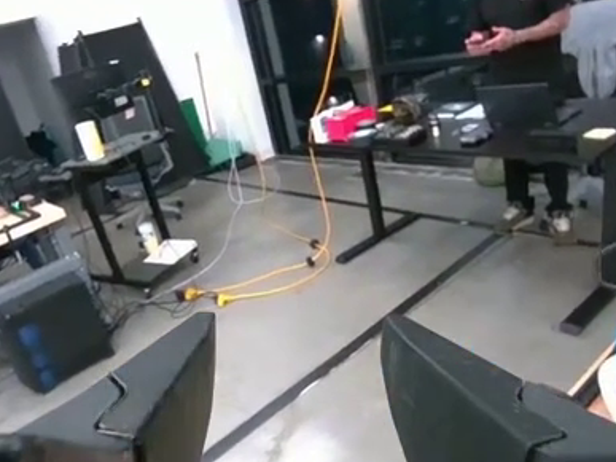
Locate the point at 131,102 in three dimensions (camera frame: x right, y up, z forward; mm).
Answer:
(-1142, 825, 3226)

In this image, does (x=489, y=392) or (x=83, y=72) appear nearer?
(x=489, y=392)

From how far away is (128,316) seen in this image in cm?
306.6

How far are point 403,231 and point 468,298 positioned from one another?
0.889 m

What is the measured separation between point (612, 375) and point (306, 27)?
4.360 meters

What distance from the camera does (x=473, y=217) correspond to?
333.6 centimetres

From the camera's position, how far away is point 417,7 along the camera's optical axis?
3.735 metres

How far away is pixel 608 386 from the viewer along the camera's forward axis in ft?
2.634

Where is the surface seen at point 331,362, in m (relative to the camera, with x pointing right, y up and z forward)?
(0.100, -0.597, 2.350)

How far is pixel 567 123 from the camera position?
7.132 feet

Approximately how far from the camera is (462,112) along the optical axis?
2.610 meters

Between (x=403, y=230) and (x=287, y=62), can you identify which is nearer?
(x=403, y=230)

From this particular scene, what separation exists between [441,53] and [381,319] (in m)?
2.112

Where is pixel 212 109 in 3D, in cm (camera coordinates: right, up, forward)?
(-99.2, 124.6, 523.8)

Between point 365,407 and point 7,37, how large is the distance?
14.693ft

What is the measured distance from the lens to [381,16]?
397.3 centimetres

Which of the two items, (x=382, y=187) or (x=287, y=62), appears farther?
(x=287, y=62)

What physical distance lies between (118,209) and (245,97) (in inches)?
67.35

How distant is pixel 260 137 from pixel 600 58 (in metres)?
3.273

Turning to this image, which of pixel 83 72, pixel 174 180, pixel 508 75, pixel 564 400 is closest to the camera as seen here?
pixel 564 400

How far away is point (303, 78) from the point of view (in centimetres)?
495.0

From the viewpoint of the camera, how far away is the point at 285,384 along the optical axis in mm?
2269

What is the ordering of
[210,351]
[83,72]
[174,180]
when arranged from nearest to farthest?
1. [210,351]
2. [83,72]
3. [174,180]
